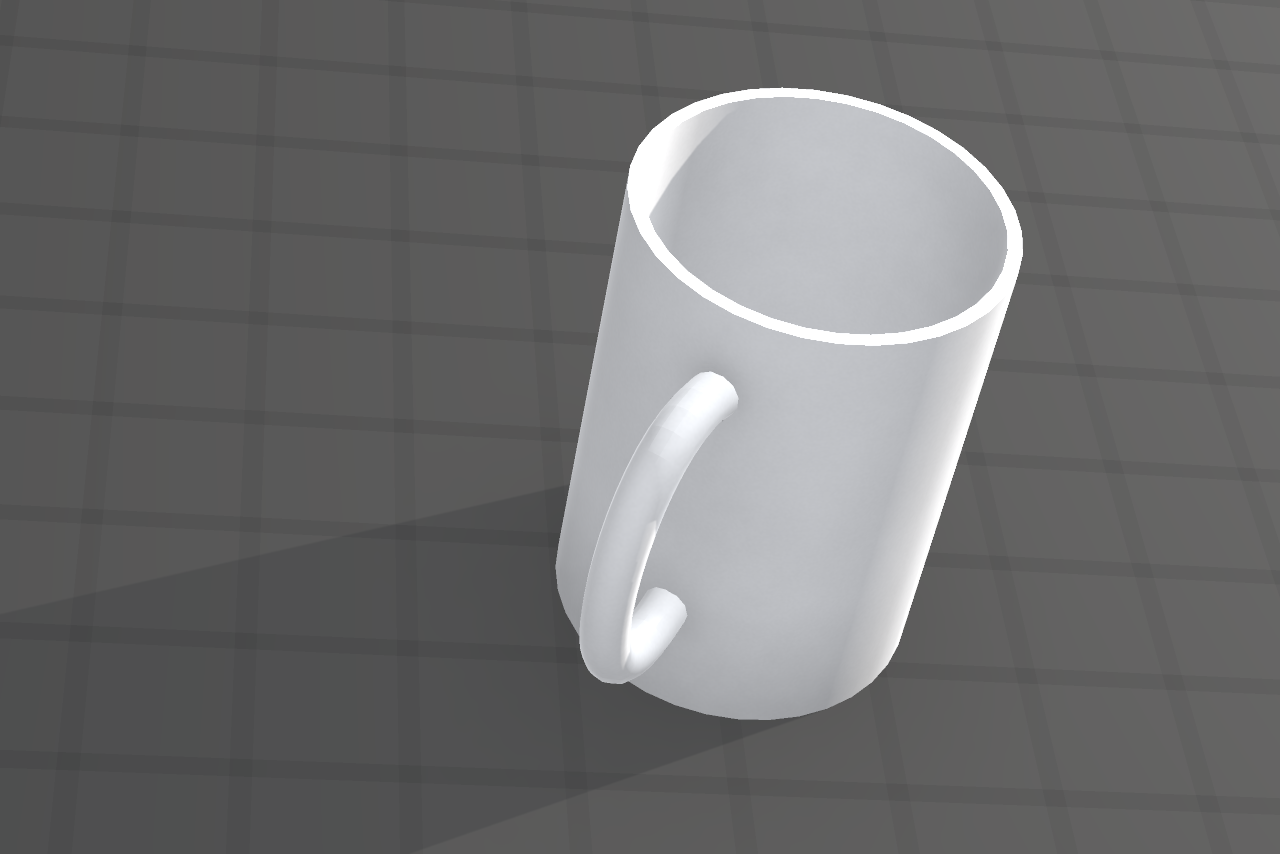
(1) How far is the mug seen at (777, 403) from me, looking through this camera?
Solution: That's 51.3 cm.
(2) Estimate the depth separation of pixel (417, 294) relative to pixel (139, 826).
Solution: 12.6 cm, approximately.
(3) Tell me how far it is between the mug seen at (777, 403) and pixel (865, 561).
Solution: Straight line: 5.1 cm.
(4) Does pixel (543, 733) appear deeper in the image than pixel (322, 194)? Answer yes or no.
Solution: No.
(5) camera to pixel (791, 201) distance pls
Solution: About 57.4 cm.
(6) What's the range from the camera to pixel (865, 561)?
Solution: About 54.8 cm from the camera.
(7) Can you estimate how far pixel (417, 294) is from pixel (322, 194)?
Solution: That's roughly 4.2 cm.
